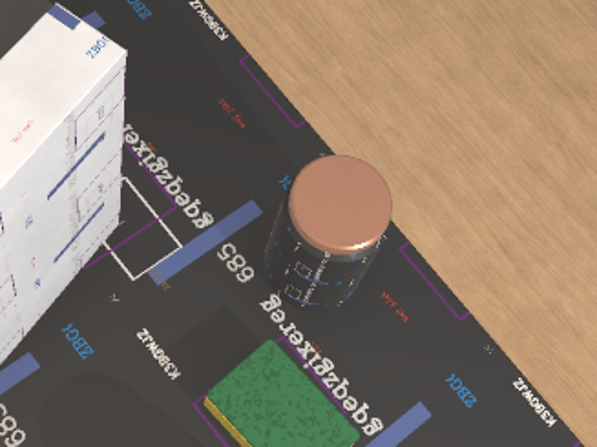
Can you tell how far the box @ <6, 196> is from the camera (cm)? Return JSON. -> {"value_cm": 77.0}
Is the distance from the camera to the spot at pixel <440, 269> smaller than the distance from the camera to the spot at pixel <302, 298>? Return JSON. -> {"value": false}
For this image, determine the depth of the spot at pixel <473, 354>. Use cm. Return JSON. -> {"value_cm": 108.0}
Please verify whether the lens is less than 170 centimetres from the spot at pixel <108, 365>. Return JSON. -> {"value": true}
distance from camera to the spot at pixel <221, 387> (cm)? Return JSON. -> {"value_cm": 100.1}
